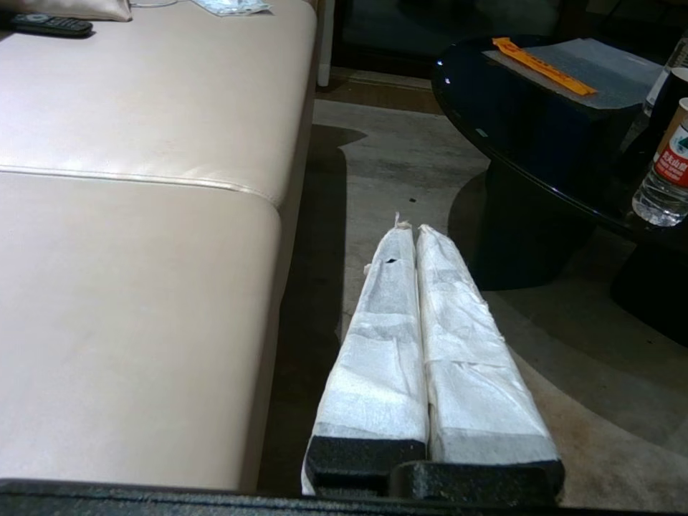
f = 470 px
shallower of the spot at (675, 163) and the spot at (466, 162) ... The spot at (675, 163).
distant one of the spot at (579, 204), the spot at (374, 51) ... The spot at (374, 51).
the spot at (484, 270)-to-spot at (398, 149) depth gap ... 1.7 feet.
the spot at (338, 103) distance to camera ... 5.7 feet.
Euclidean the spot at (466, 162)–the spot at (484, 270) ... 2.0 feet.
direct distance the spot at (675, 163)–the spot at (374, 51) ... 5.5 feet.
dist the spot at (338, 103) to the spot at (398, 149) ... 1.2 feet.
